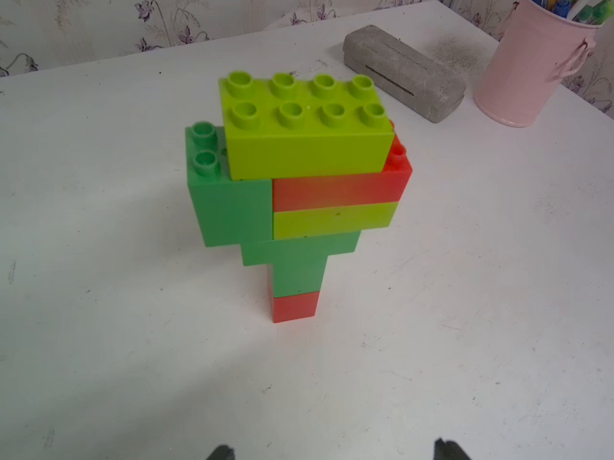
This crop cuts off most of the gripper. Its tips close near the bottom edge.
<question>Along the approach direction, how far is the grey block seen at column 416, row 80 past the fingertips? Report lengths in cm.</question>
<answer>The grey block seen at column 416, row 80 is 38.7 centimetres ahead.</answer>
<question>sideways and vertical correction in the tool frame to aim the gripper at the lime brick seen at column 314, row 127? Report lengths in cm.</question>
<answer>Shift 0.9 centimetres left and 8.1 centimetres up.</answer>
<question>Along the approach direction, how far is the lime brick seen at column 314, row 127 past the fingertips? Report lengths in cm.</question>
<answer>The lime brick seen at column 314, row 127 is 6.5 centimetres ahead.</answer>
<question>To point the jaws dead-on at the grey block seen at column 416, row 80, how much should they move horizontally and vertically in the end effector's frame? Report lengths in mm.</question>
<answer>Move 94 millimetres right and 112 millimetres up.</answer>
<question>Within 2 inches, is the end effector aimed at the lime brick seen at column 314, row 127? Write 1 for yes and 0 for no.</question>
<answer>0</answer>
